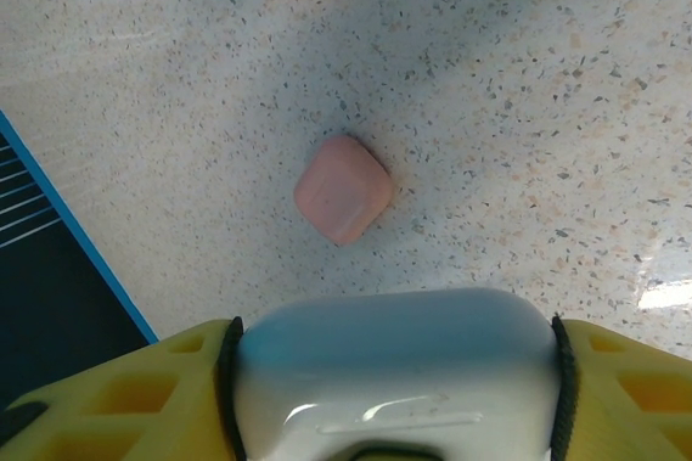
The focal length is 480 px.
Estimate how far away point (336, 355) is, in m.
0.07
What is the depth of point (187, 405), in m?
0.06
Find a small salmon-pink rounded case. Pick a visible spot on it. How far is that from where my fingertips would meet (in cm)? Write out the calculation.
Where the fingertips would meet: pixel (398, 350), depth ≈ 9.3 cm
Small salmon-pink rounded case: pixel (342, 189), depth ≈ 23.1 cm
Ahead = object depth - fingertip depth = 23.1 - 9.3 = 13.8 cm
Right of the fingertips ≈ -2.5 cm
Down from the fingertips ≈ -2.7 cm
Straight-line distance = √(ahead² + right² + down²) = √(13.8² + (-2.5)² + (-2.7)²) = 14.3 cm
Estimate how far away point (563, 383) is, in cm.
7.7
